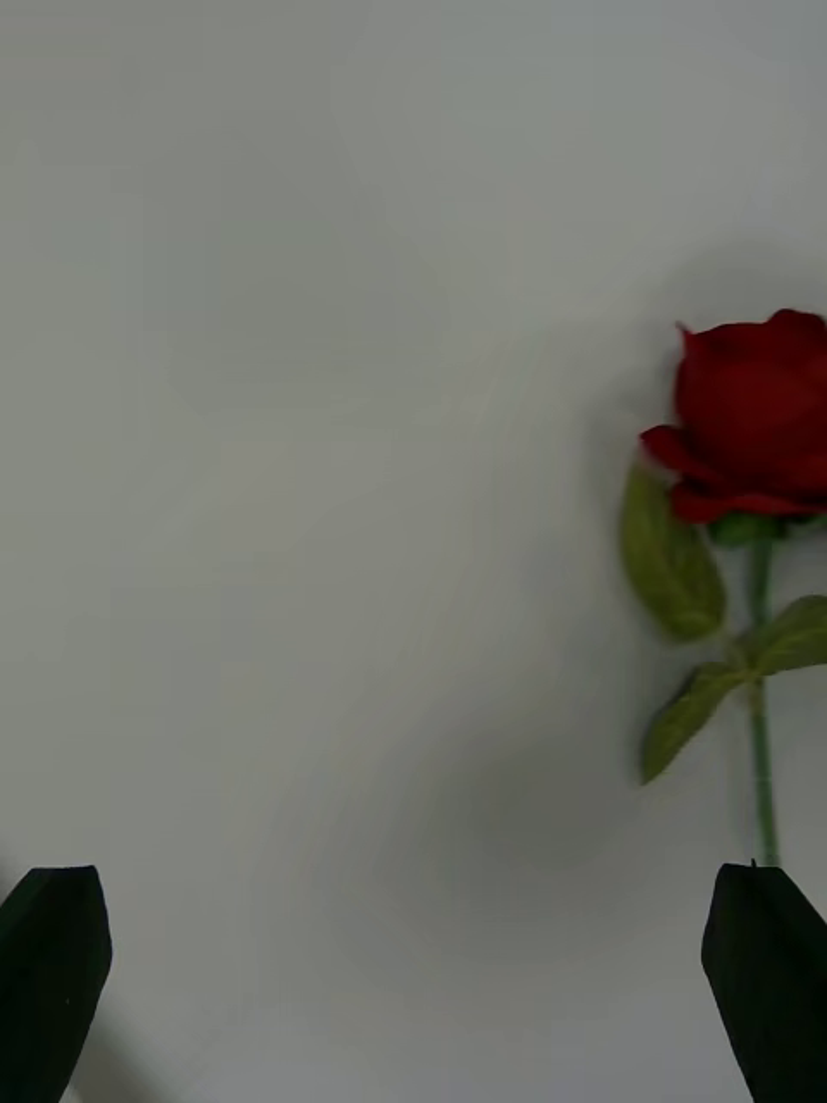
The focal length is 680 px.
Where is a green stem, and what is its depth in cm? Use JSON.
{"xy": [762, 554], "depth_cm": 27.4}
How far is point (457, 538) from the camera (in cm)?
25.3
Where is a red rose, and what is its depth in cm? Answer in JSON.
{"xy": [750, 416], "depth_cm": 21.3}
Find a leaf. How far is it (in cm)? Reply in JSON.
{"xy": [671, 569], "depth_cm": 24.0}
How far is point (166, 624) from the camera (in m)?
0.237
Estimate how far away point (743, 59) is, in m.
0.258
